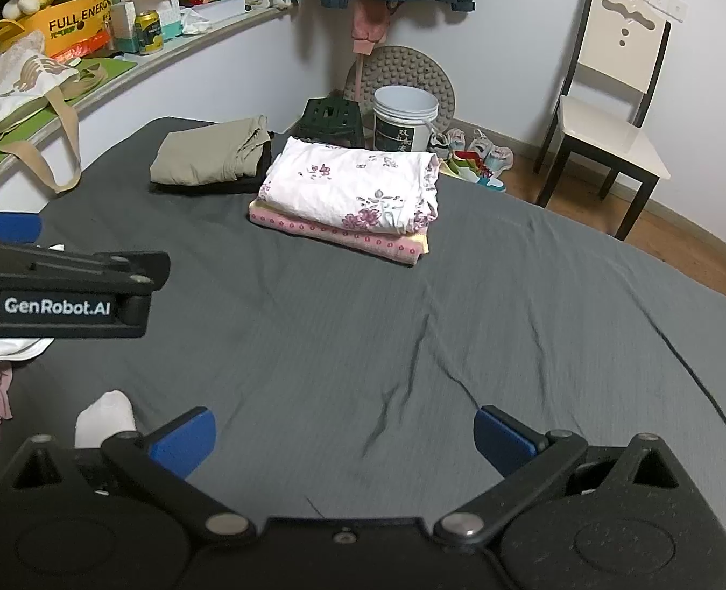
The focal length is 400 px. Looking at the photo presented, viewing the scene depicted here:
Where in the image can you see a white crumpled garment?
(105, 417)

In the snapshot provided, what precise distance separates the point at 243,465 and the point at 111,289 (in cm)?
33.0

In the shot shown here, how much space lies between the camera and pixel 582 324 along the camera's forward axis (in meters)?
0.534

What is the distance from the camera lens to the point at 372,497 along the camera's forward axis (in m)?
0.381

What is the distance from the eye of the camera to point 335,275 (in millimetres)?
560

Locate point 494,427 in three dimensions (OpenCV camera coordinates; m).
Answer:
(0.041, 0.040, 0.116)

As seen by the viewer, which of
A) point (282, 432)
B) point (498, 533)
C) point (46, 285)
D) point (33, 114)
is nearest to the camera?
point (498, 533)

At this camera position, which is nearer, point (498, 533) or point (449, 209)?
point (498, 533)

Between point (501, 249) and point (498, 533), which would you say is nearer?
point (498, 533)

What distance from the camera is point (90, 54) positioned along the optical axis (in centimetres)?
76.6

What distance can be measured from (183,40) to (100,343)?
2.697 feet

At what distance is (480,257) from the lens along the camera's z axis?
1.961 ft

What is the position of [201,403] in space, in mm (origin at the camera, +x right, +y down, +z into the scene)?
(-188, 125, 430)

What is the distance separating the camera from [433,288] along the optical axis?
558 mm

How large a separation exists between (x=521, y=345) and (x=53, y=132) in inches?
36.48

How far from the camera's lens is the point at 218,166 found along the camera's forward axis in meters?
0.609

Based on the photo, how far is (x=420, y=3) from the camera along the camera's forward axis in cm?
132.5

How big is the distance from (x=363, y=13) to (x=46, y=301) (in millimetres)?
1445
